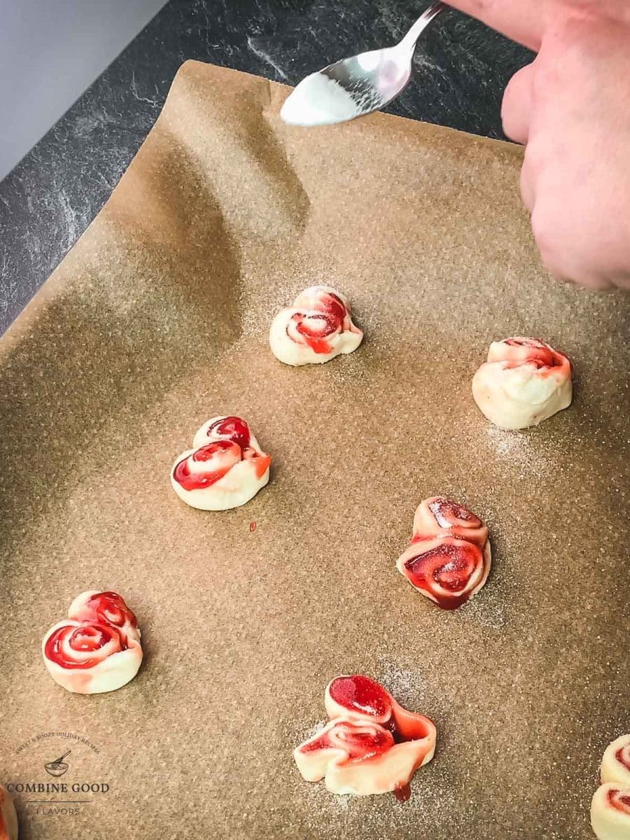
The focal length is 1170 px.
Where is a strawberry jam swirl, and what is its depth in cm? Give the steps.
Pixel: (365, 742)
Edges: (295, 750), (434, 736)
Apparent size = sqrt((434 - 295)^2 + (750 - 736)^2) = 140 px
True size: about 5.2 cm
Depth = focal length * true size / apparent size = 1170 * 5.2 / 140 = 43.5 cm
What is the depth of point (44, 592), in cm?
47.6
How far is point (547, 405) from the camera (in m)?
0.504
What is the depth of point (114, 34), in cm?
63.5
